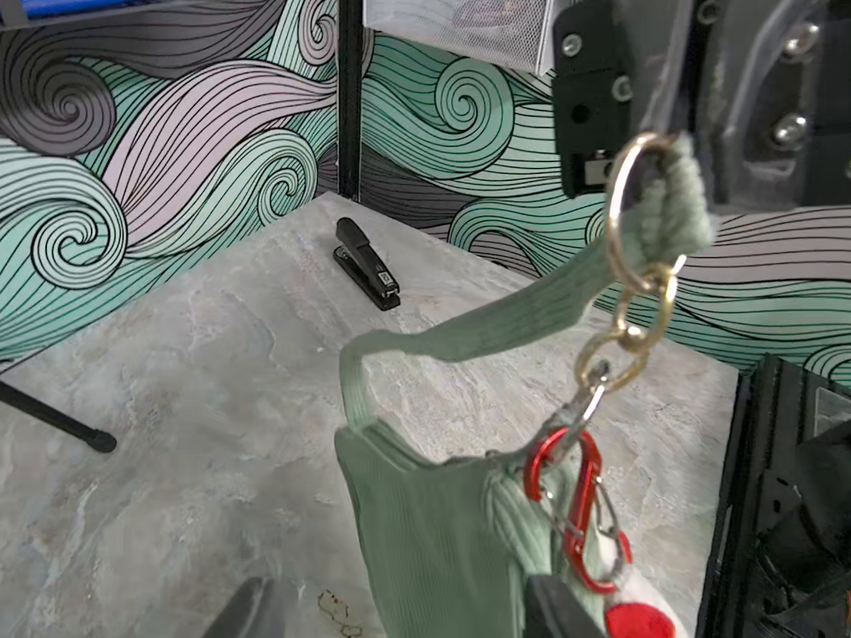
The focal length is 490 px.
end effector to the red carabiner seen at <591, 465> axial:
42 mm
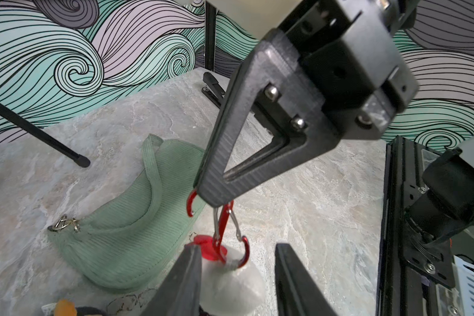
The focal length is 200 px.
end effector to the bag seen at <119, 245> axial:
140 mm
